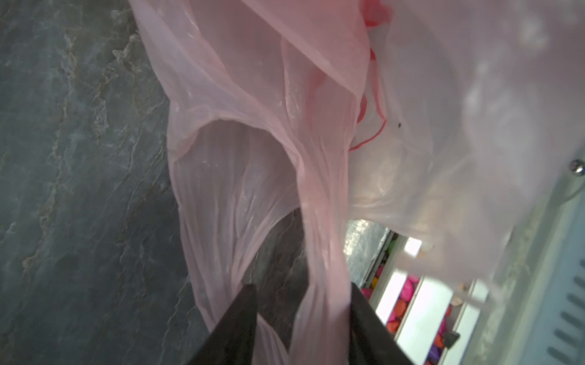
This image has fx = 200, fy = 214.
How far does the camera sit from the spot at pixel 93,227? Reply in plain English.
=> In camera coordinates, the spot at pixel 93,227 has a depth of 12.0cm.
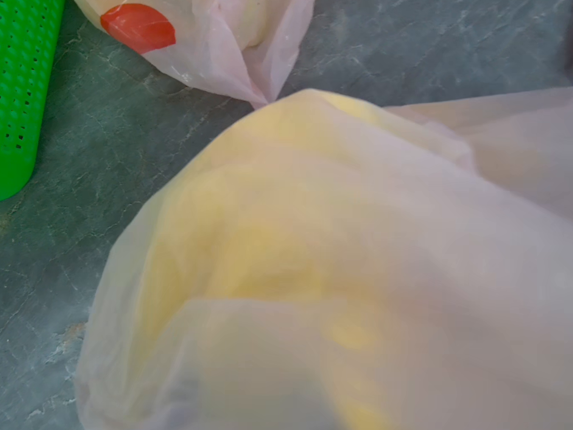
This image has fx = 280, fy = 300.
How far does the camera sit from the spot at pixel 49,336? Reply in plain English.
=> In camera coordinates, the spot at pixel 49,336 has a depth of 19.4cm.
